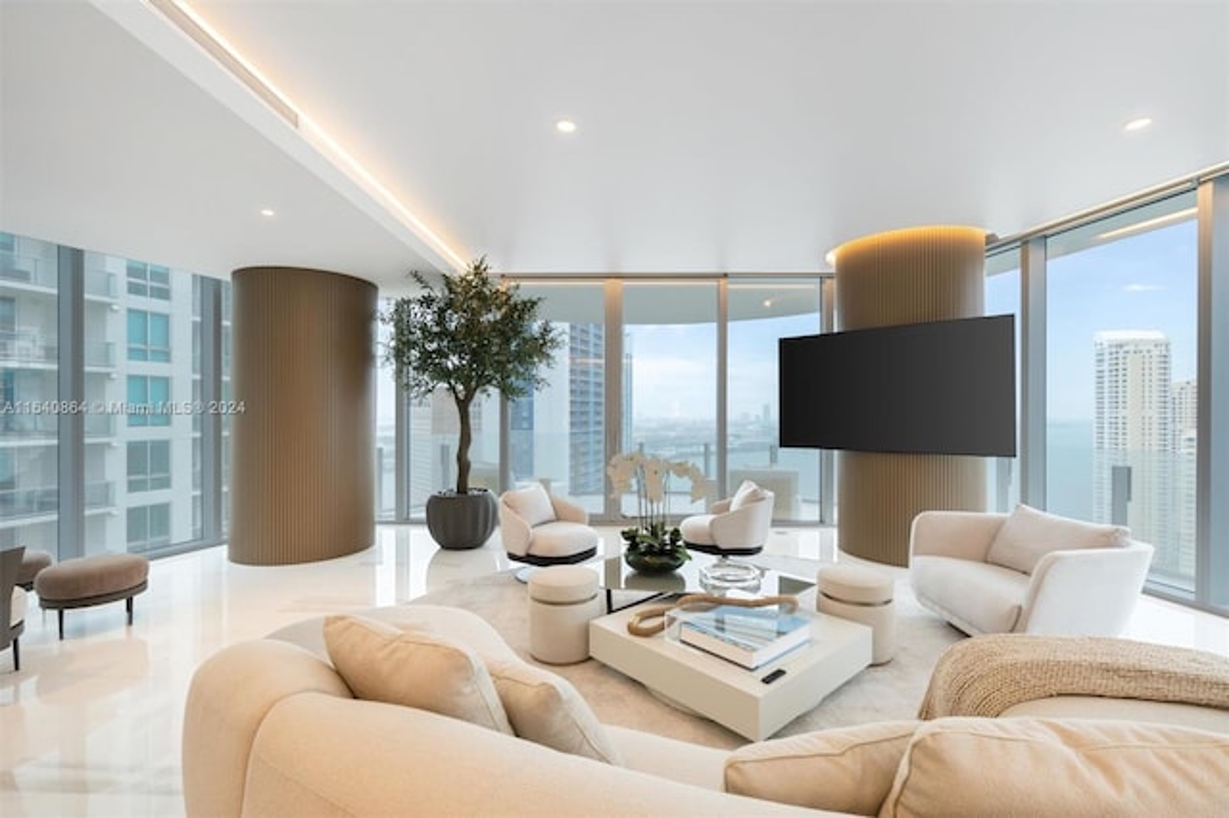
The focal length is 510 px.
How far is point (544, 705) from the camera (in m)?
0.947
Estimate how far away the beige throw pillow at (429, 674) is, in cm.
91.9
